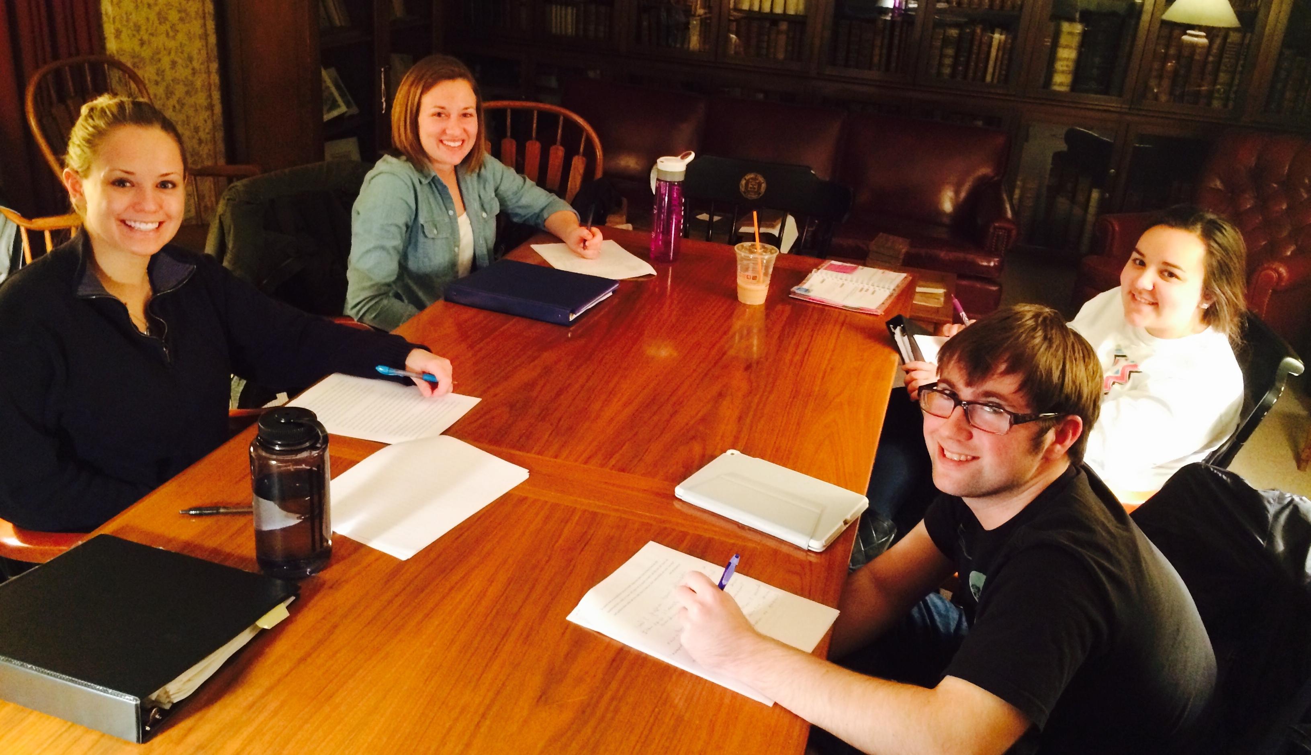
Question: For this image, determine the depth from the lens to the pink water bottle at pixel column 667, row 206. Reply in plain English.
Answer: From the lens, the pink water bottle at pixel column 667, row 206 is about 3.03 metres away.

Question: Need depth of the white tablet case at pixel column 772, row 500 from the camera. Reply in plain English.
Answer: In camera coordinates, the white tablet case at pixel column 772, row 500 has a depth of 2.00 metres.

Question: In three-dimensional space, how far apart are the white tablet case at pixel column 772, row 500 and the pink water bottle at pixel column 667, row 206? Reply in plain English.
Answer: The vector from the white tablet case at pixel column 772, row 500 to the pink water bottle at pixel column 667, row 206 has a length of 1.15 metres.

